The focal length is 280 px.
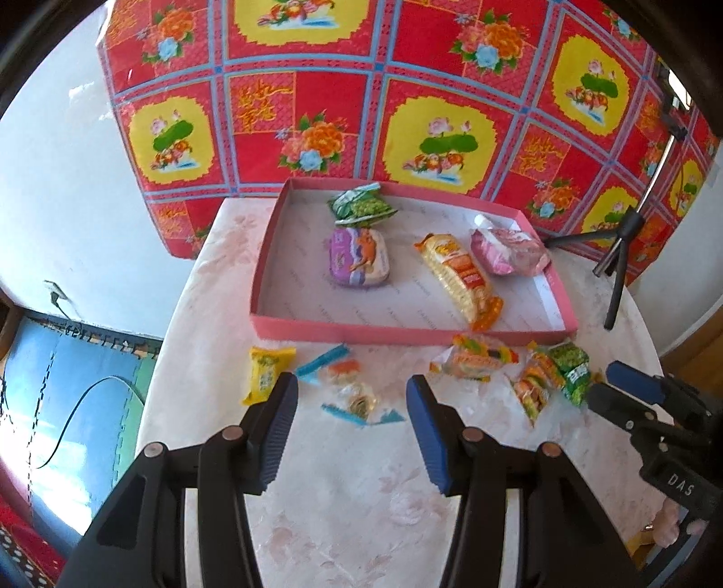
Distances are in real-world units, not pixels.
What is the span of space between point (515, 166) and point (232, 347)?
0.329m

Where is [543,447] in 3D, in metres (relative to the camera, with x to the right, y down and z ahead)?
(0.060, 0.043, 0.062)

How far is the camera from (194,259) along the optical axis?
37.2cm

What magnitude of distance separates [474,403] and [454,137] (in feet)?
0.800

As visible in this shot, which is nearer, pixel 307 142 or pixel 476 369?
pixel 476 369

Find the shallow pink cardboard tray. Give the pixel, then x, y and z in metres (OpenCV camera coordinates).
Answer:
(409, 334), at (0.039, 0.018, 0.182)

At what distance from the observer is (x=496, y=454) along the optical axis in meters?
0.065

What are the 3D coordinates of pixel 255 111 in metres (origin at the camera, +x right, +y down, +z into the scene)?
(-0.091, -0.190, 0.207)

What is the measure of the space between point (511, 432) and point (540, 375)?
50 mm

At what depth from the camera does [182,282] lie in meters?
0.428

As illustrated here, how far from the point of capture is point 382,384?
185 mm

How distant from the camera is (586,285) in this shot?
281mm

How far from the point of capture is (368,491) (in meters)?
0.144

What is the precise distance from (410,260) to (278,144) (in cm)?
17.8

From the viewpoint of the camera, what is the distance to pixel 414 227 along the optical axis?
28.0 cm

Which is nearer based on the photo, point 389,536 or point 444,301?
point 389,536

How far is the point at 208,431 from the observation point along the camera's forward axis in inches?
5.95

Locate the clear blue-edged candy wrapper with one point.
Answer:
(355, 396)

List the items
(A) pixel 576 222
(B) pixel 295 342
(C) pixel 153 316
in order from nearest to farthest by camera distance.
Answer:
(B) pixel 295 342 < (A) pixel 576 222 < (C) pixel 153 316
